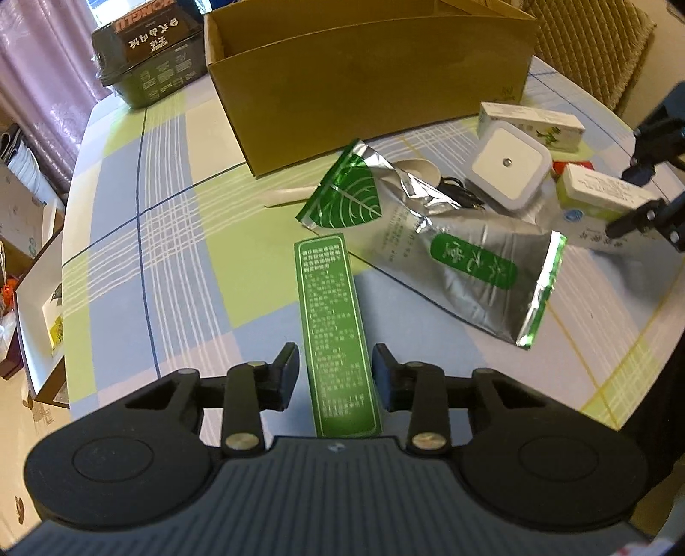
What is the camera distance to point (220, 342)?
0.220 m

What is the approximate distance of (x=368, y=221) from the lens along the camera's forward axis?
216 mm

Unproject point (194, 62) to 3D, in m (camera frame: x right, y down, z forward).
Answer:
(-0.229, -0.337, 0.393)

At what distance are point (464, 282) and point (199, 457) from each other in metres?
0.177

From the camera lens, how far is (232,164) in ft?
1.018

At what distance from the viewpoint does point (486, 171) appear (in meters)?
0.237

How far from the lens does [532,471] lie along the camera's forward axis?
0.044m

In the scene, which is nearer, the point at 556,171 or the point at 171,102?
the point at 556,171

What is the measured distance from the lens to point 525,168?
8.55 inches

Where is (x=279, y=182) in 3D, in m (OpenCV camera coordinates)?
(-0.055, -0.084, 0.289)

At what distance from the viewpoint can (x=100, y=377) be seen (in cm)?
21.1

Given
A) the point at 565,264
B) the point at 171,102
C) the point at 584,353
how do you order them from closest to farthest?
the point at 584,353 < the point at 565,264 < the point at 171,102

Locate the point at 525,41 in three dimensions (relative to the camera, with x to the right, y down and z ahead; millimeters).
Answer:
(199, -245, 227)

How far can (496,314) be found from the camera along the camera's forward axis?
18.8 centimetres

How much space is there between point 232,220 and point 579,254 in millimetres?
313

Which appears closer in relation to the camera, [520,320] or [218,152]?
[520,320]

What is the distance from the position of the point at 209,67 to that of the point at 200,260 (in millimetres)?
158

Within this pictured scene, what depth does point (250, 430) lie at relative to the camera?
0.064 metres

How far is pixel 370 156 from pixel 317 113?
0.068 m

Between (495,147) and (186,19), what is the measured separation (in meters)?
0.460

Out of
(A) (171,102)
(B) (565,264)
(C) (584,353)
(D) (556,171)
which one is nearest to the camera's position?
(C) (584,353)

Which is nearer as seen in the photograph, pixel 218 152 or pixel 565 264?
pixel 565 264

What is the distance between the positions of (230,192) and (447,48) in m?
0.247
